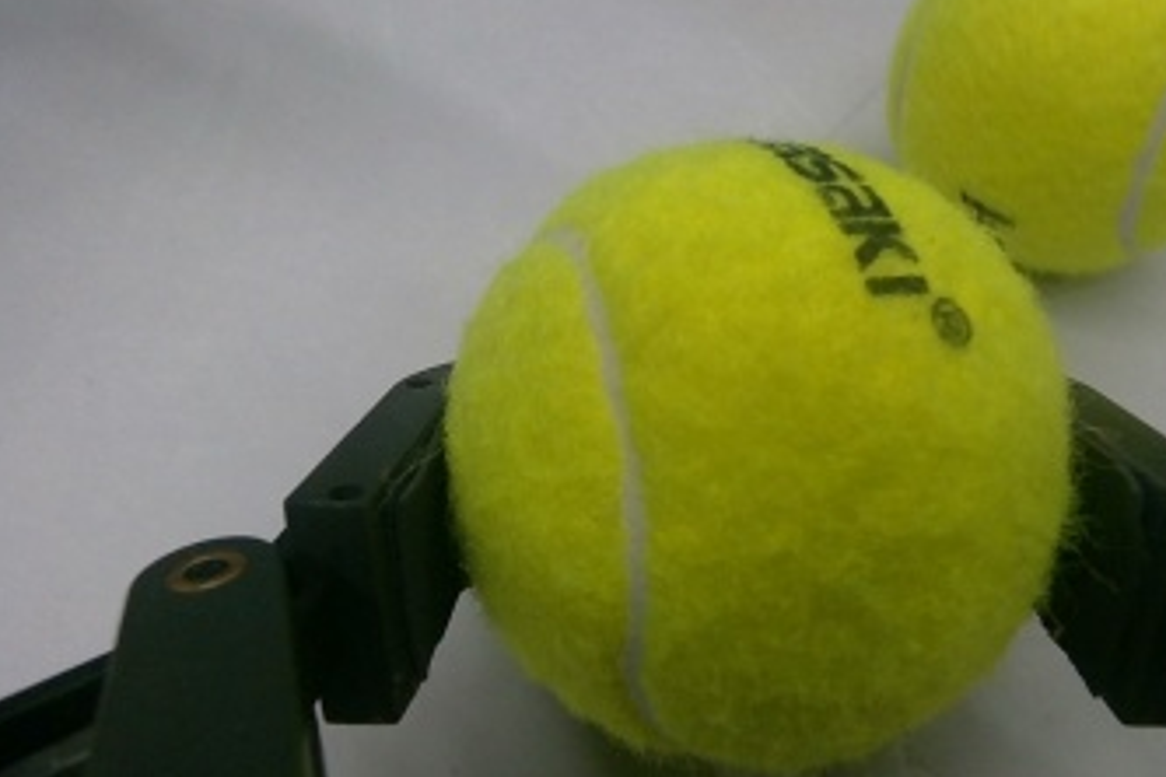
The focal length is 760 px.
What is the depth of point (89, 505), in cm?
12.2
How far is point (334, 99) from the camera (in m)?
0.185
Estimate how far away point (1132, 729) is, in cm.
10.5
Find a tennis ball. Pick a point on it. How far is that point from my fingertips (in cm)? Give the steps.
Where the fingertips would meet: pixel (731, 436), depth ≈ 11.2 cm
Tennis ball: pixel (758, 418), depth ≈ 4.9 cm
Ahead = object depth - fingertip depth = 4.9 - 11.2 = -6.3 cm
Right of the fingertips ≈ -0.3 cm
Down from the fingertips ≈ -0.5 cm
Straight-line distance = √(ahead² + right² + down²) = √((-6.3)² + (-0.3)² + (-0.5)²) = 6.3 cm
